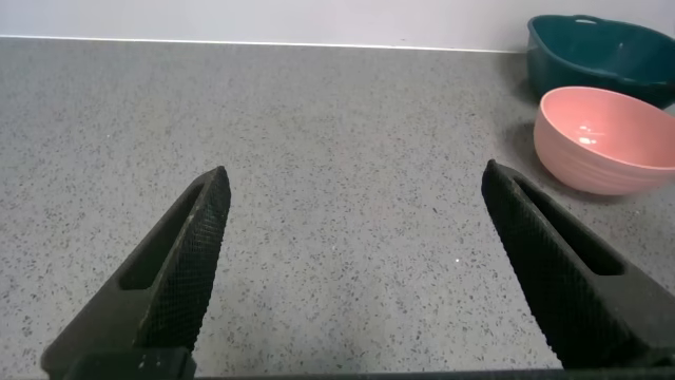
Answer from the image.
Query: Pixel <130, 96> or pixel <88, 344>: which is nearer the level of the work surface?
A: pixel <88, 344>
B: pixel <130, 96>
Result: B
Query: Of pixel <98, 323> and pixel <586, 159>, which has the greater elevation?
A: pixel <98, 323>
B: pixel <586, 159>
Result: A
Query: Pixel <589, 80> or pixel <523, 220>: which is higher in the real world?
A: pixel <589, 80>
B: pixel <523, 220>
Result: B
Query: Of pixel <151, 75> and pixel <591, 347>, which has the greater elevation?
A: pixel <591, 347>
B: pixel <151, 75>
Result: A
